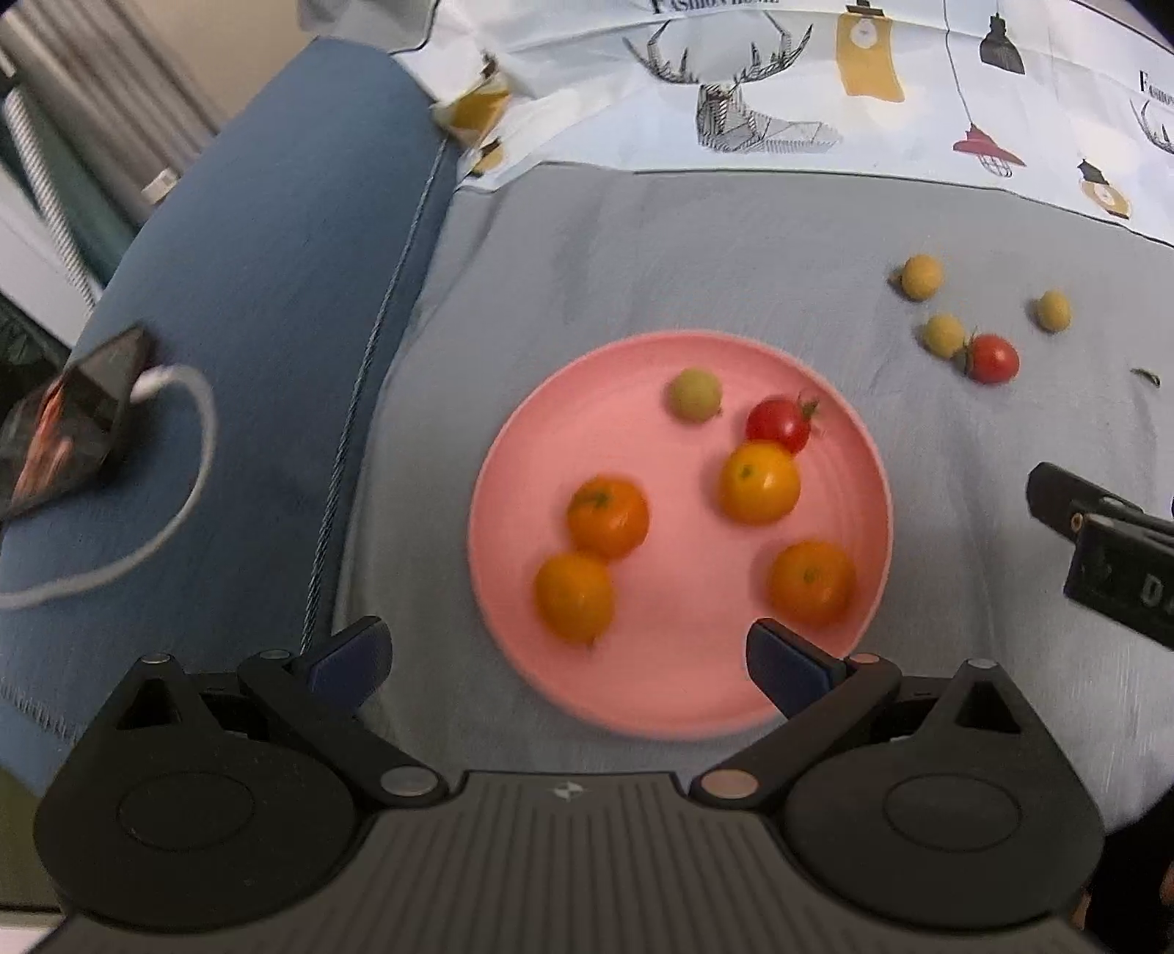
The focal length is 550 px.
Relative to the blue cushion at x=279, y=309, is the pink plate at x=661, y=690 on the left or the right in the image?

Right.

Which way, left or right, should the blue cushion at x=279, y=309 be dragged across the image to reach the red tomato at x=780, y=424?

Right.

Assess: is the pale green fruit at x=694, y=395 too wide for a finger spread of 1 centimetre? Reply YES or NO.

YES.

